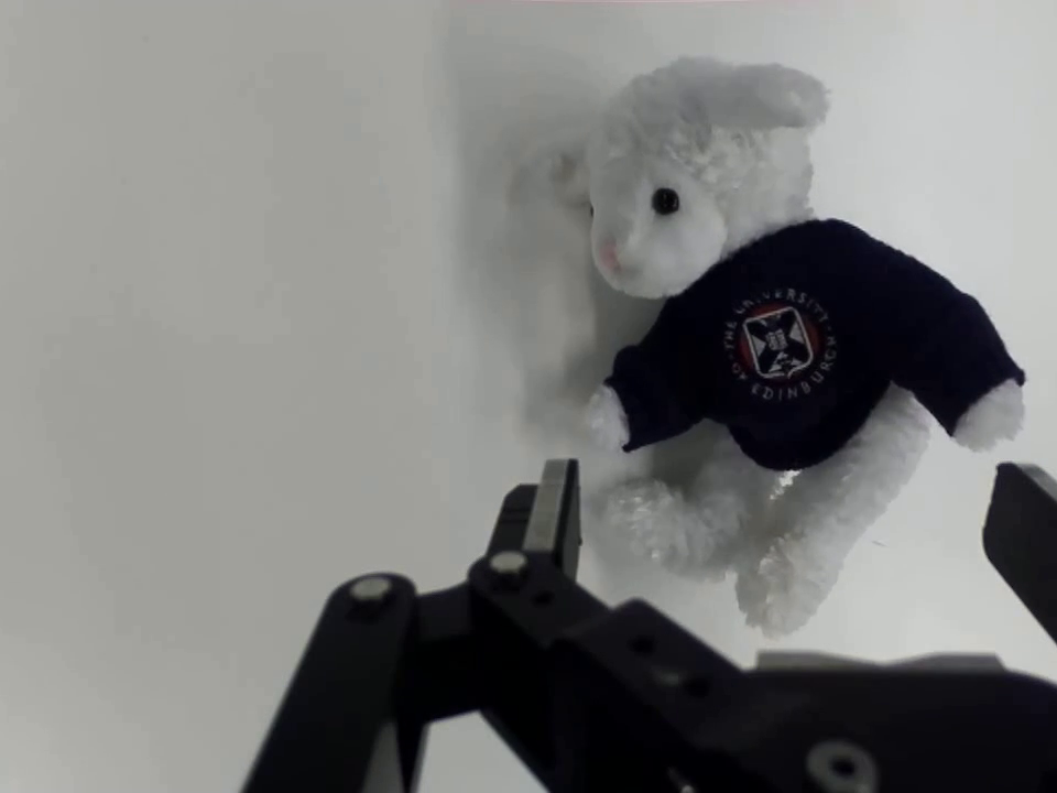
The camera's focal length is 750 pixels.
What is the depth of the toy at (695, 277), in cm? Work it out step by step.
Actual size: about 23.9 cm
Opposite edges: (591, 130), (871, 523)
Size in the image = sqrt((871 - 591)^2 + (523 - 130)^2) = 483 px
Distance from the camera = focal length * actual size / size in the image = 750 * 23.9 / 483 = 37.1 cm
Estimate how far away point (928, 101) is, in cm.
45.3
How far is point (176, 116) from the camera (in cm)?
36.9
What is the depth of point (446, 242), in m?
0.41
